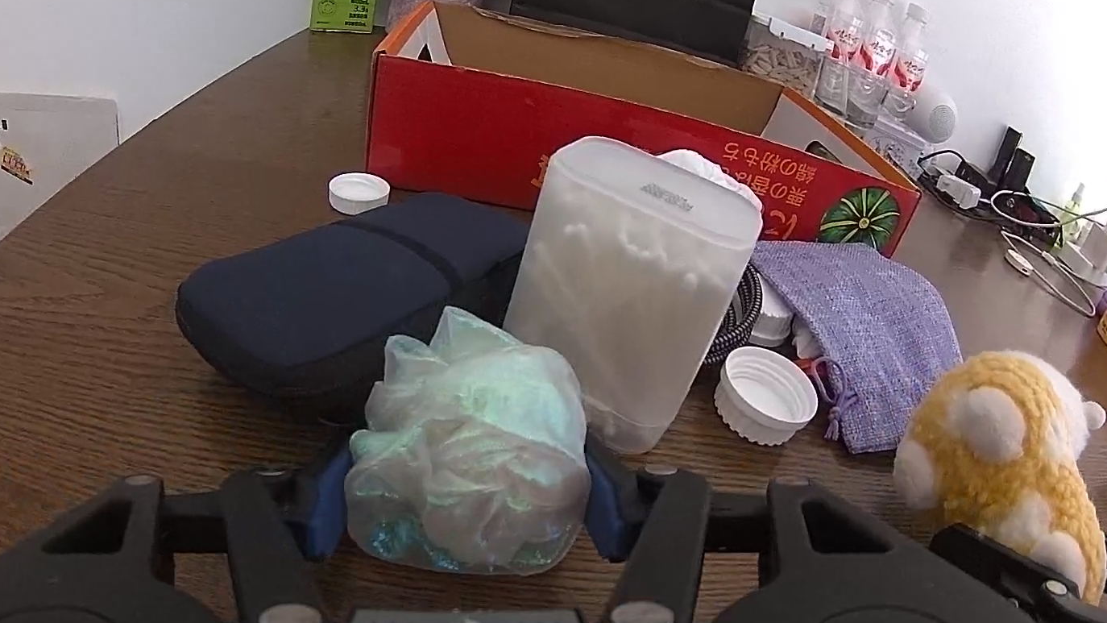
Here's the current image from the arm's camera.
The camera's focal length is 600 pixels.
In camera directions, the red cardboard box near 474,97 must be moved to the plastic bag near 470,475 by 0.3 centimetres left, 13.0 centimetres down and 16.5 centimetres back.
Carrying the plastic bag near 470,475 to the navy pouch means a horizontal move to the left in the frame.
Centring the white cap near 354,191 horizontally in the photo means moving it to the right.
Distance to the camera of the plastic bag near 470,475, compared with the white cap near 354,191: closer.
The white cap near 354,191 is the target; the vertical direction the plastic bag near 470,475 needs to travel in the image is up.
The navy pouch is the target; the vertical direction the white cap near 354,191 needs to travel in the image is down.
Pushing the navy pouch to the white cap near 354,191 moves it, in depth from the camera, farther
